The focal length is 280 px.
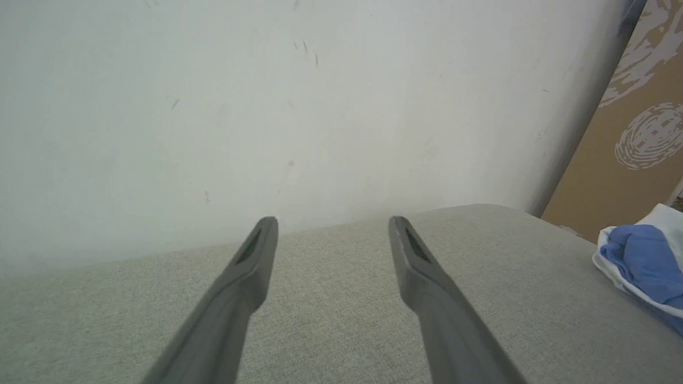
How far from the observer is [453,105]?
566 millimetres

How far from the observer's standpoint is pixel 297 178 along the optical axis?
46.7 cm

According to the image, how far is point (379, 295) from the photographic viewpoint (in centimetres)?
25.3

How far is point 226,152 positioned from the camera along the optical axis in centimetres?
39.4

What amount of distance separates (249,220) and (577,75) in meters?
0.927

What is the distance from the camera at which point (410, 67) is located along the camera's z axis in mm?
474

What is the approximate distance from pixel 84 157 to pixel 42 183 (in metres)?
0.053

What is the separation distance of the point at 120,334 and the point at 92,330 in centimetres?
2.1

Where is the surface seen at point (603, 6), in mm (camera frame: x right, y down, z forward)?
(680, -482, 674)

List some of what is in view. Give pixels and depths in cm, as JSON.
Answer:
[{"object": "white wall", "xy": [206, 100], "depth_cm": 35.2}, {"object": "garment", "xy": [649, 260], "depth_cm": 26.9}]

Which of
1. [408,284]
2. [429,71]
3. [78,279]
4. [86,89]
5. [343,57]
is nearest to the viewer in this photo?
[408,284]

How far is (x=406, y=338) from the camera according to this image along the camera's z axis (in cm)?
21.2

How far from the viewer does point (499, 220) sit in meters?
0.472

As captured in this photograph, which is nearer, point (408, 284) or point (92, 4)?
point (408, 284)

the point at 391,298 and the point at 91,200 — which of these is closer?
the point at 391,298

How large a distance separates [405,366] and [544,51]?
0.757 metres

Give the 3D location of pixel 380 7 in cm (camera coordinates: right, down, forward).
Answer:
(5.6, -27.0, 40.2)

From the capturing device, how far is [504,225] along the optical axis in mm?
455
